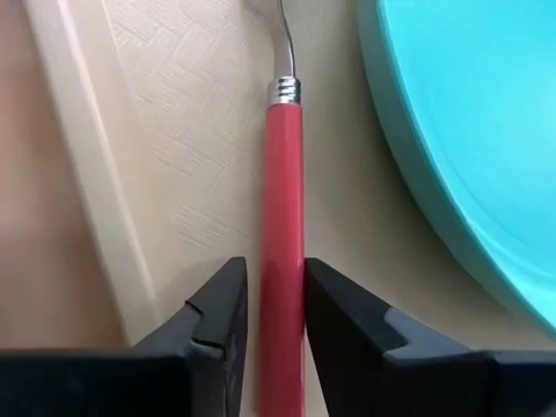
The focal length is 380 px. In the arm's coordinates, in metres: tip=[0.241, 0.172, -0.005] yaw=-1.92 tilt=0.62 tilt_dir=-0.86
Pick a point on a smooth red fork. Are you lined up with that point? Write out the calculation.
Smooth red fork: pixel (282, 209)
Where the gripper would land if it went straight down: (284, 277)
Offset right in the picture ≈ -0.005 m
Offset up in the picture ≈ 0.019 m
Picture right, in the arm's axes = (cos(yaw), sin(yaw)) = (cos(-1.92), sin(-1.92)) = (-0.342, -0.940)
Picture up, in the arm's axes = (-sin(yaw), cos(yaw)) = (0.940, -0.342)
Move = offset right × picture right + offset up × picture up = -0.005 × (-0.342, -0.940) + 0.019 × (0.940, -0.342) = (0.020, -0.002) m
Goal = tip + move = (0.241, 0.172) + (0.020, -0.002) = (0.261, 0.170) m
Length of the move = √(0.020² + (-0.002)²) = 0.02010 m
Lined up (within 0.02 m)? 0.02010 ≥ 0.02, so no
